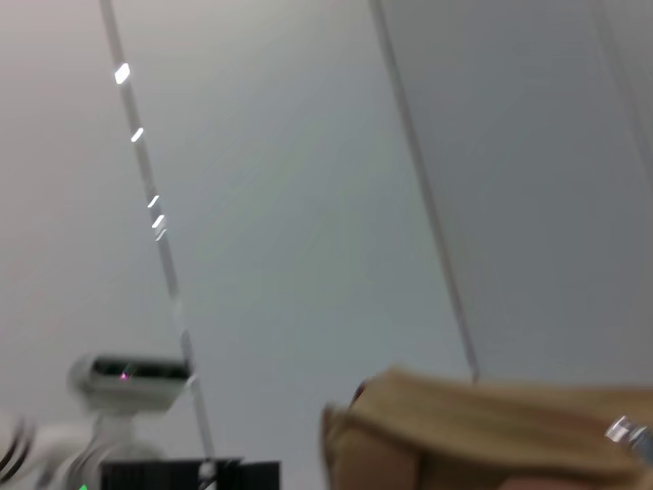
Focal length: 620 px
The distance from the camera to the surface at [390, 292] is ninety centimetres.
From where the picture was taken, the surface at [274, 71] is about eighty-seven centimetres away.
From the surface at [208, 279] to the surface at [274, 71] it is thirty centimetres.
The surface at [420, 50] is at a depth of eighty-nine centimetres.
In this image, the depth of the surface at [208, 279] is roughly eighty-one centimetres.
